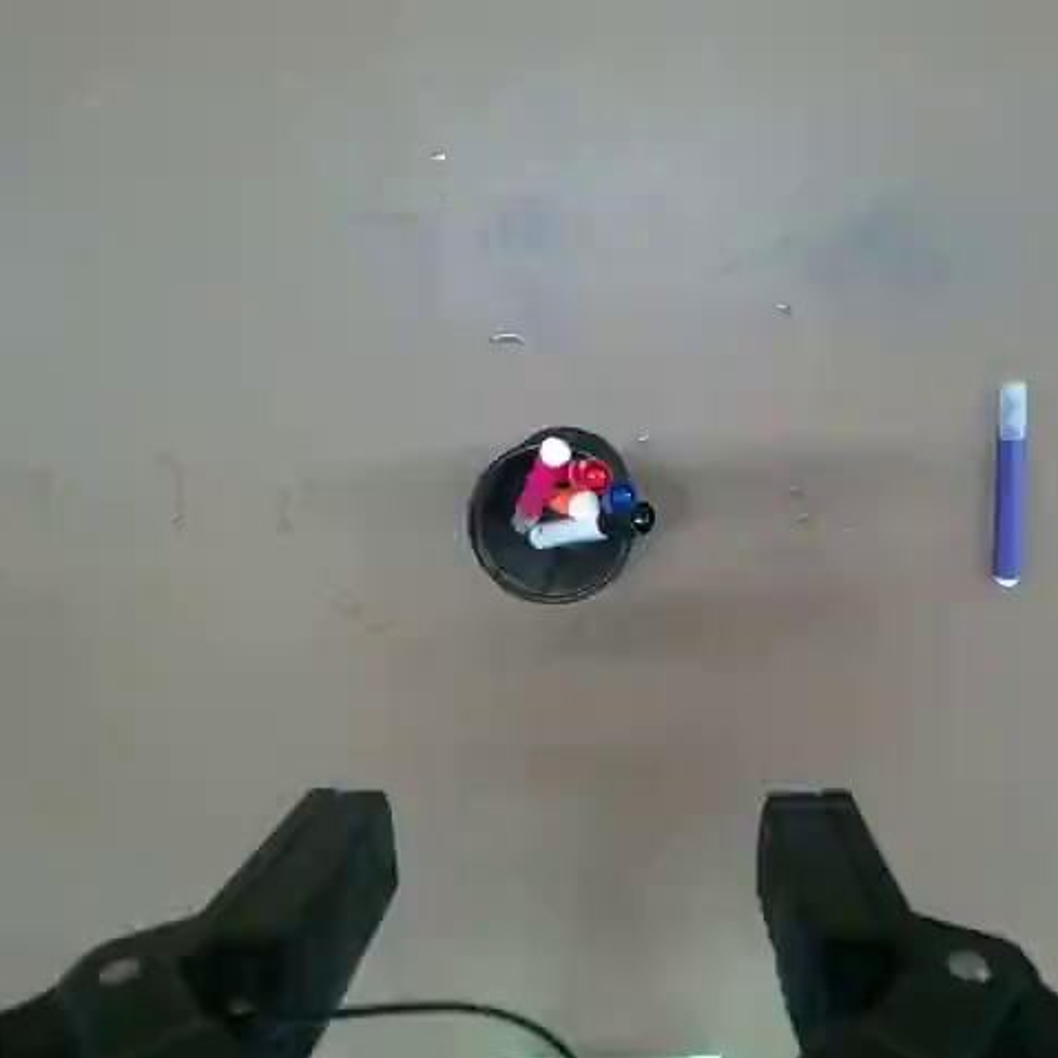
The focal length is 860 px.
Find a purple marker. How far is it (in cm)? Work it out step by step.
Position in the image: (1012, 448)
Endpoints: (1010, 381), (1010, 587)
Apparent size = 587 - 381 = 206 px
Actual size: about 13.4 cm
Distance = focal length * actual size / apparent size = 860 * 13.4 / 206 = 55.9 cm
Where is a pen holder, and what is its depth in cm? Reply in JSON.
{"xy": [550, 576], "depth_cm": 47.4}
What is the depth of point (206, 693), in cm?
59.2
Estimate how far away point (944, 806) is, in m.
0.613
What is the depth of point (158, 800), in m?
0.612
